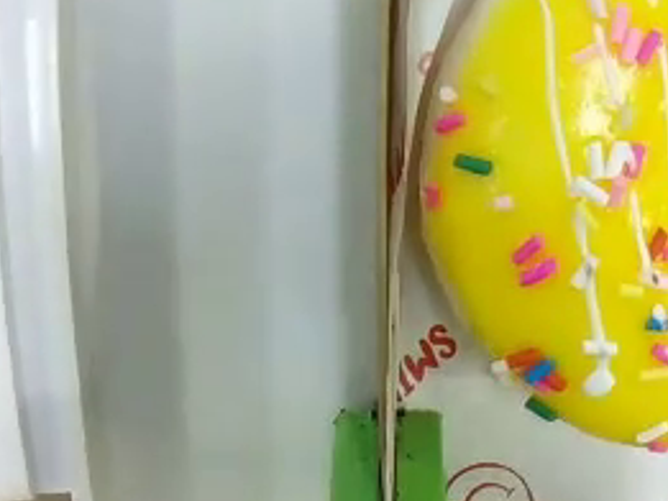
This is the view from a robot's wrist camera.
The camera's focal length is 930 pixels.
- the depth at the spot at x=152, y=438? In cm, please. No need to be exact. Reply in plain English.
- Around 15 centimeters.
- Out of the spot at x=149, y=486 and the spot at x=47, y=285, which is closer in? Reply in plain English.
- It looks like the spot at x=47, y=285 is nearer.
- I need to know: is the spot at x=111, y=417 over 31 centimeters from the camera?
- no
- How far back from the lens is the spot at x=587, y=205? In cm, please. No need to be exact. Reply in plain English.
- Close to 12 centimeters.
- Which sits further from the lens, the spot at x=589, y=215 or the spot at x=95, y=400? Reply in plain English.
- The spot at x=95, y=400 is further.
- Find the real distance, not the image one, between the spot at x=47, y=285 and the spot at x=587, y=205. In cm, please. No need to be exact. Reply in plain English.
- It's about 7 centimeters.
